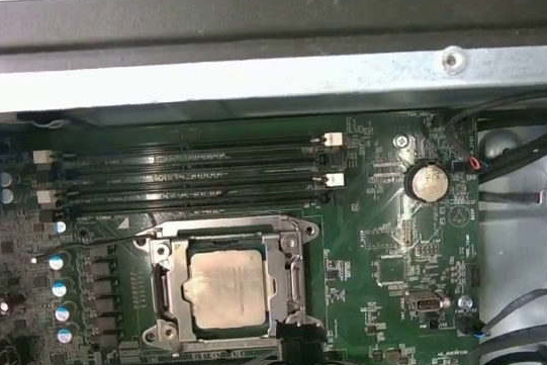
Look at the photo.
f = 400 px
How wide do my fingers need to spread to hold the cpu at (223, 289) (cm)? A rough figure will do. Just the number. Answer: 5
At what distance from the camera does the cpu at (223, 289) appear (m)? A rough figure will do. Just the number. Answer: 0.22
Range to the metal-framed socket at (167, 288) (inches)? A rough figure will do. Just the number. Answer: 9
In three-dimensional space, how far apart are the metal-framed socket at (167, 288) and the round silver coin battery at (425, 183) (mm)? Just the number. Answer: 155
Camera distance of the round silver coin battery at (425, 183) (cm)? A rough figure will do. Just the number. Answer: 22
